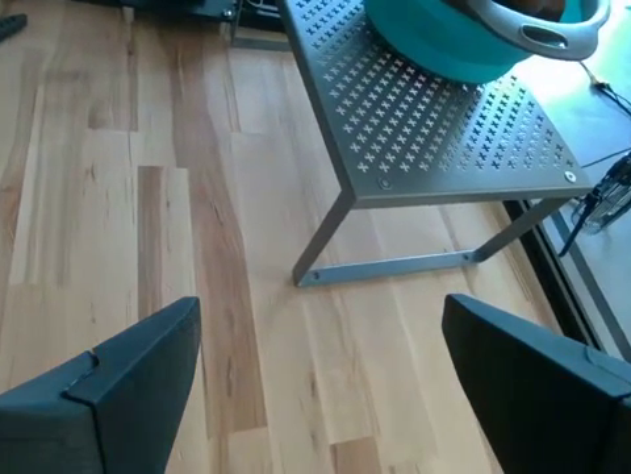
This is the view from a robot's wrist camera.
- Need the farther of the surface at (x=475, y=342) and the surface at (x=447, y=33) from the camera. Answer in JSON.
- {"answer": "surface at (x=447, y=33)"}
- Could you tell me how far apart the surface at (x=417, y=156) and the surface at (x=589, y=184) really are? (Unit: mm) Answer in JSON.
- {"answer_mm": 157}
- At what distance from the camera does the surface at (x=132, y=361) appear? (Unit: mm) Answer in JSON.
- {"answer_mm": 67}
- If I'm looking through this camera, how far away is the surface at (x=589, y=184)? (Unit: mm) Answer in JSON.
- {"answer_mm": 348}
